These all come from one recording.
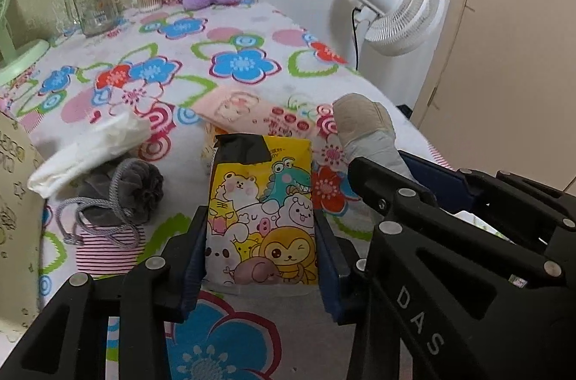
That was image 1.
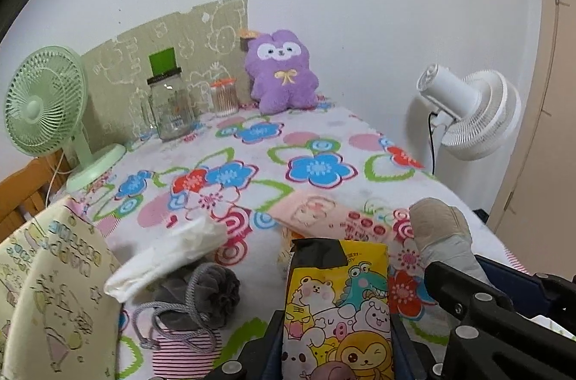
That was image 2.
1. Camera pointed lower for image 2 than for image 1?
no
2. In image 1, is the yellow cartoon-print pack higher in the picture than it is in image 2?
yes
